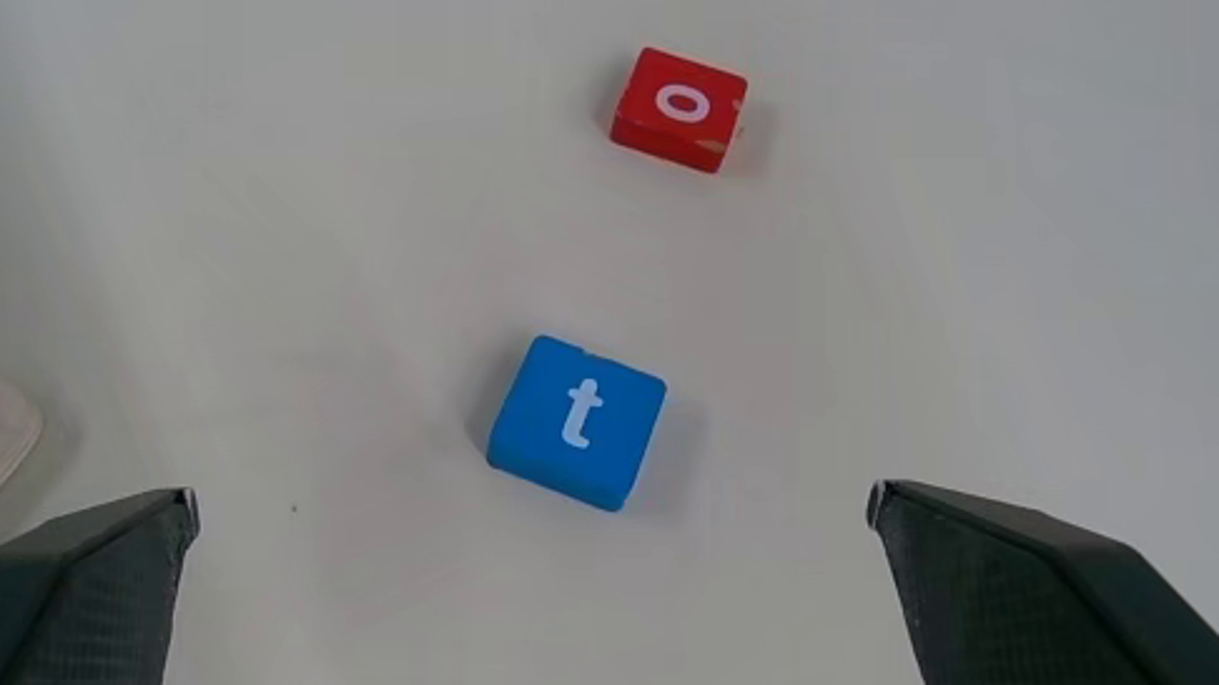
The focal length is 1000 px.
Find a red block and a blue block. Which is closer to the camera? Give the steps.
Red block: pixel (680, 106), depth: about 26.4 cm
Blue block: pixel (573, 427), depth: about 21.3 cm
Compare the depths: 21.3 < 26.4
Closer to the camera: blue block
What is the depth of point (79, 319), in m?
0.224
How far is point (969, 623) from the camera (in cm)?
8.6
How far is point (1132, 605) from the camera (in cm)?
6.9
